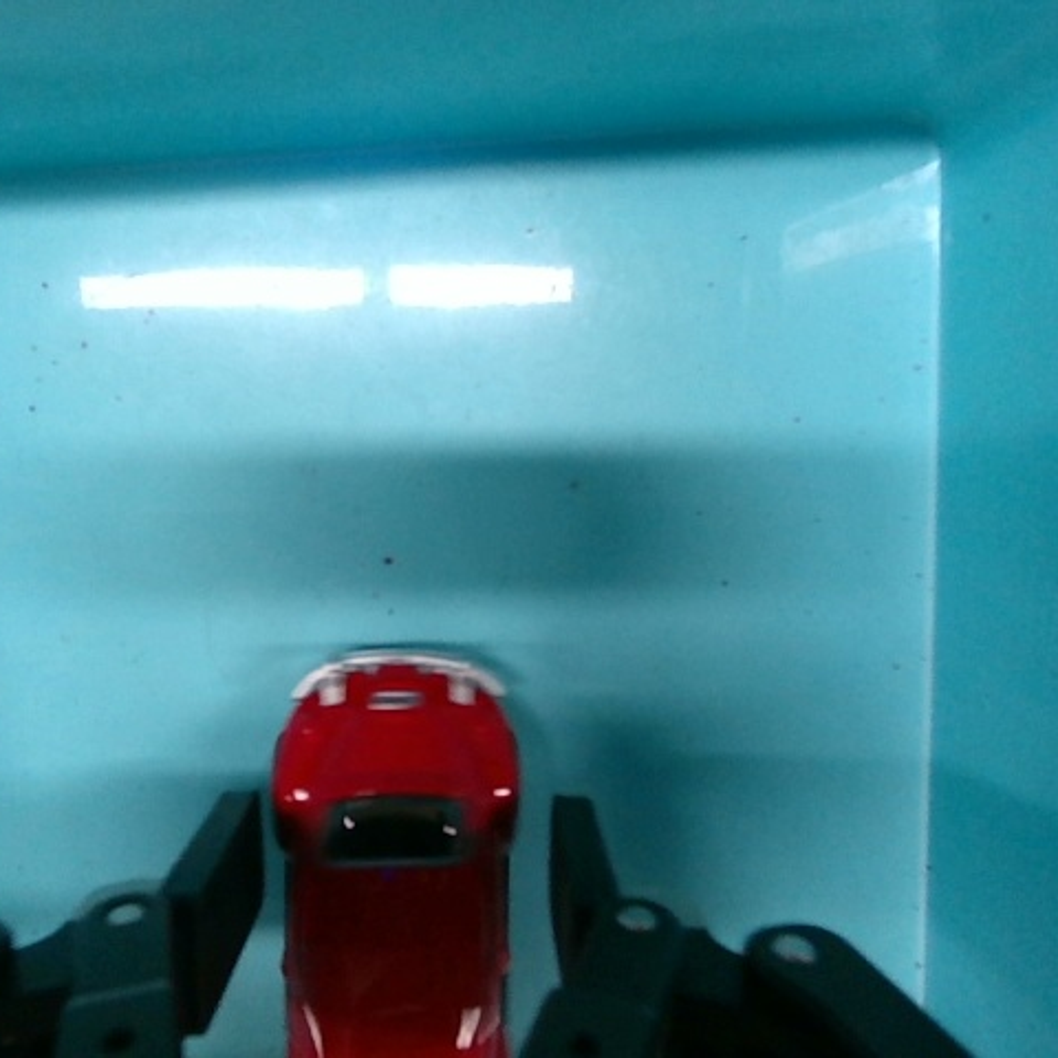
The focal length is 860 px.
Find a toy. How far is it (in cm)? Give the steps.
Location: (395, 754)
Edge pixels: (289, 854), (508, 854)
Apparent size = 508 - 289 = 219 px
True size ≈ 3.6 cm
Depth = focal length · true size / apparent size = 860 · 3.6 / 219 = 14.1 cm
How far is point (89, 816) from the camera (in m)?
0.176
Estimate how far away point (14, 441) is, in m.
0.163
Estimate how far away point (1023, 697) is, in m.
0.147
